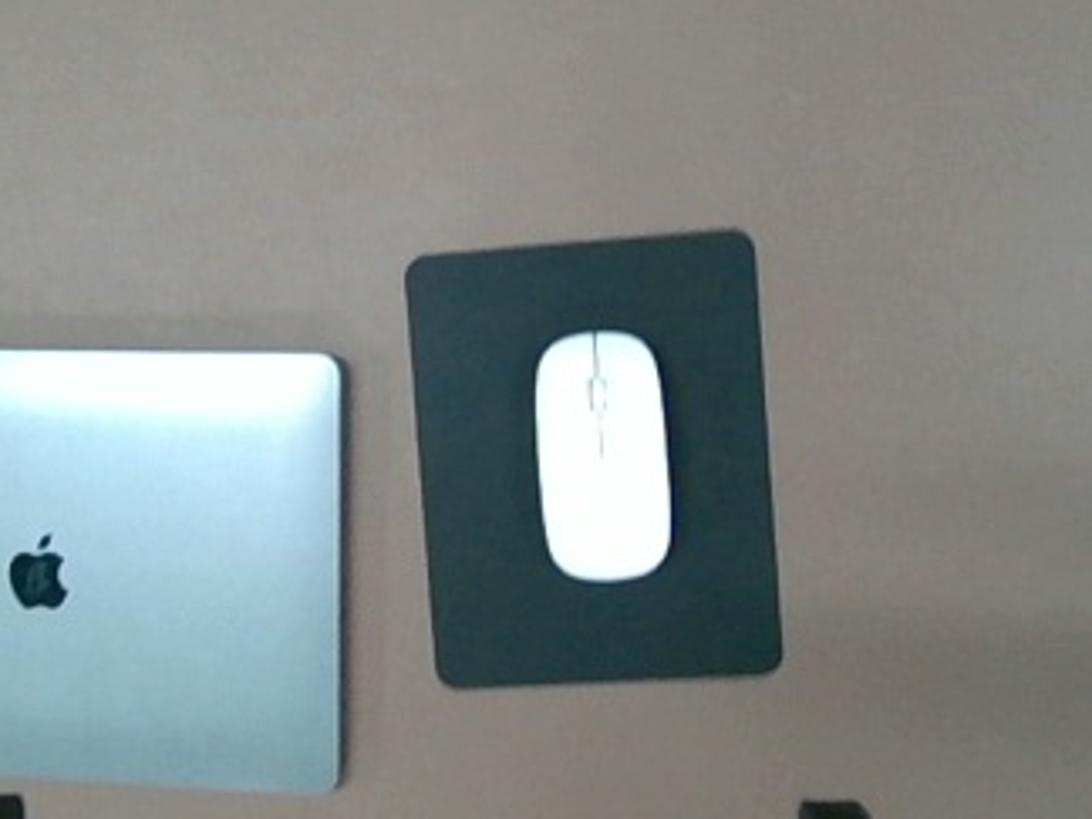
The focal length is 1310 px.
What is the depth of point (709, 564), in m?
0.612
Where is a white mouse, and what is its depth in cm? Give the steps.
Location: (598, 385)
Edges: (603, 331), (603, 581)
Size in pixels = 581 - 331 = 250 px
Actual size ~ 11.5 cm
Distance = focal length * actual size / size in pixels = 1310 * 11.5 / 250 = 60.3 cm
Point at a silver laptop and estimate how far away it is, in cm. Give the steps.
Location: (45, 561)
Edges: (42, 776), (48, 352)
Size in pixels = sqrt((48 - 42)**2 + (776 - 352)**2) = 424 px
Actual size ~ 21.1 cm
Distance = focal length * actual size / size in pixels = 1310 * 21.1 / 424 = 65.2 cm
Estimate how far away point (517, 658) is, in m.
0.623
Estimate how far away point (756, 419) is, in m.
0.607
